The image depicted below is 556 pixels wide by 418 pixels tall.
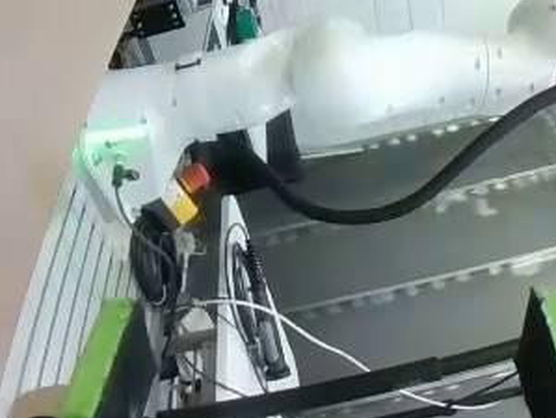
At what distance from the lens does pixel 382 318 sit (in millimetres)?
3210

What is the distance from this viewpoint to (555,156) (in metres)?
3.77

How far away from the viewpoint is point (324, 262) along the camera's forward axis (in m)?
3.48

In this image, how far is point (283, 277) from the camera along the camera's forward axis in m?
3.44

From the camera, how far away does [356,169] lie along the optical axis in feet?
12.14

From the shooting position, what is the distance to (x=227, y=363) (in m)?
1.05

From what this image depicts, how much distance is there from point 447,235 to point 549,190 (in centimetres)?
69.3

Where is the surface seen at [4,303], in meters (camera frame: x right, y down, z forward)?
(-0.163, 0.059, 0.381)

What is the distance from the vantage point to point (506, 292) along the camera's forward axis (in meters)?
3.22

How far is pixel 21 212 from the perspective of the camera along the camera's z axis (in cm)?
43.1

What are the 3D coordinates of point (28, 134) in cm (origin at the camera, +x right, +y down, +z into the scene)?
(-18.1, -5.1, 46.5)

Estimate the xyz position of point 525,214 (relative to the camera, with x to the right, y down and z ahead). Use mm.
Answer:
(1349, 49, 3528)

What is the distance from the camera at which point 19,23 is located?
471 mm
